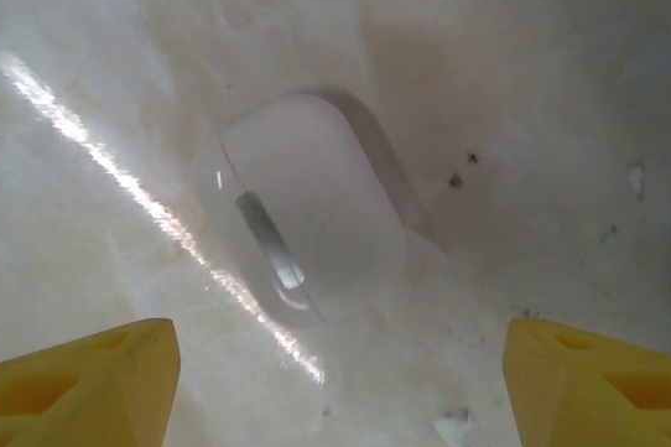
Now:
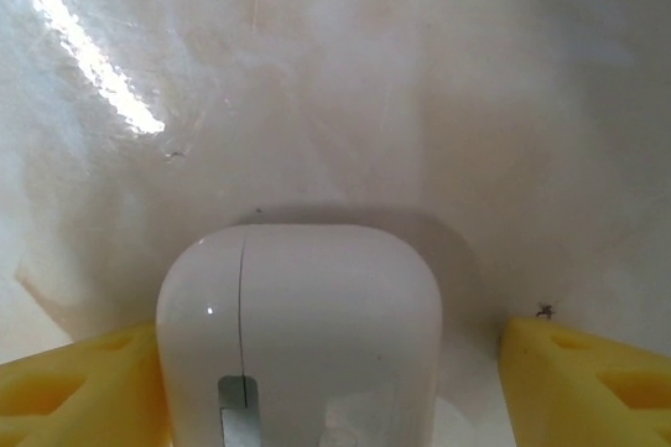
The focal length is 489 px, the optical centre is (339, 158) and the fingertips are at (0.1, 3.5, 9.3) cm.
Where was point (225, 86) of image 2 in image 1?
[252, 40]
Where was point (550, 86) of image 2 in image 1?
[435, 10]
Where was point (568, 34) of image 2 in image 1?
out of view
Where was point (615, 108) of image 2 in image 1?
[476, 18]
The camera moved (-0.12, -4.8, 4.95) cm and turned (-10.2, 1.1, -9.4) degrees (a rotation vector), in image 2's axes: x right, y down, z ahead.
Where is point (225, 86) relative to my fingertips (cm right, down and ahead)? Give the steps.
Same point in image 1: (252, 40)
Lens distortion: small
Without the rotation = (252, 40) rotated by (10.2, -1.1, 9.4) degrees = (266, -72)
Shift in y = -72 − 86 = -158 px
Pixels from centre = -72 − 158 = -230 px
Depth = (focal length × move down − pixels from centre × move ahead) / shift = (489 × (-4.8) − (-230) × 4.95) / (-158) = (-2347.2 − (-1138.5)) / (-158) = -1208.7 / (-158) = 7.7 cm
Right of the camera = (x − centre x) × depth / focal length = (225 − 339) × 7.7 / 489 = -1.8 cm
Down from the camera = (y − centre y) × depth / focal length = (86 − 158) × 7.7 / 489 = -1.1 cm
From the fingertips = (right, down, depth) − fingertips = (-1.8, -1.1, 7.7) − (0.1, 3.5, 9.3) = (-1.9, -4.6, -1.6) cm
If I closed now, would that point be between the fingertips? no
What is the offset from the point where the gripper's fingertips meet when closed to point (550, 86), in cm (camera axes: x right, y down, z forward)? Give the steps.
Same point in image 1: (435, 10)
Lens distortion: small
Without the rotation = (435, 10) rotated by (10.2, -1.1, 9.4) degrees = (464, -72)
Shift in y = -72 − 86 = -158 px
Pixels from centre = -72 − 158 = -230 px
Depth = (focal length × move down − pixels from centre × move ahead) / shift = (489 × (-4.8) − (-230) × 4.95) / (-158) = (-2347.2 − (-1138.5)) / (-158) = -1208.7 / (-158) = 7.7 cm
Right of the camera = (x − centre x) × depth / focal length = (550 − 339) × 7.7 / 489 = 3.3 cm
Down from the camera = (y − centre y) × depth / focal length = (86 − 158) × 7.7 / 489 = -1.1 cm
From the fingertips = (right, down, depth) − fingertips = (3.3, -1.1, 7.7) − (0.1, 3.5, 9.3) = (3.2, -4.6, -1.6) cm
If I closed now, would that point be between the fingertips? no
